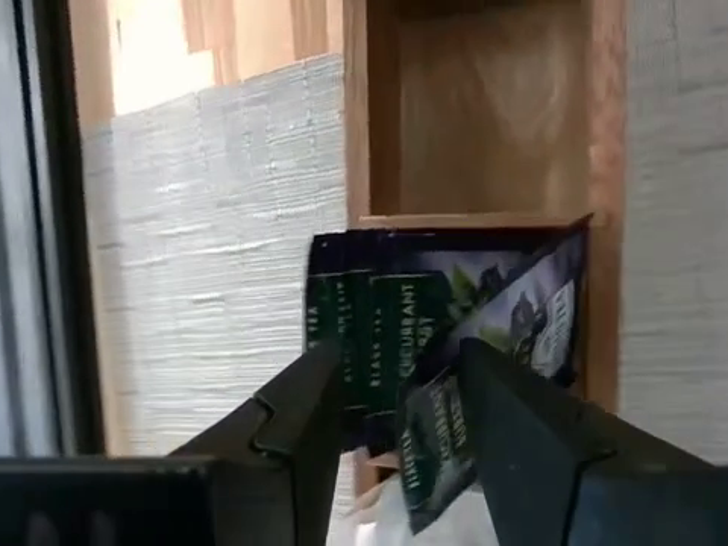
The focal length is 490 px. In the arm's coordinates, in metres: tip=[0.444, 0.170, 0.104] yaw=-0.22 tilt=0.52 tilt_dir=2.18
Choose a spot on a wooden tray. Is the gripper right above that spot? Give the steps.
Wooden tray: at (486, 137)
Where the gripper would land: (415, 361)
Error right in the image ~ 0.004 m
Error up in the image ~ 0.070 m
Image right, in the arm's axes = (cos(yaw), sin(yaw)) = (cos(-0.22), sin(-0.22)) = (0.976, -0.218)
Image up, in the arm's axes = (-sin(yaw), cos(yaw)) = (0.218, 0.976)
Move = error right * image right + error up * image up = 0.004 * (0.976, -0.218) + 0.070 * (0.218, 0.976) = (0.019, 0.067) m
Target = tip + move = (0.444, 0.170) + (0.019, 0.067) = (0.463, 0.237) m
Length of the move = sqrt(0.019**2 + 0.067**2) = 0.070 m
Lined up (within 0.02 m)? 0.070 >= 0.02, so no
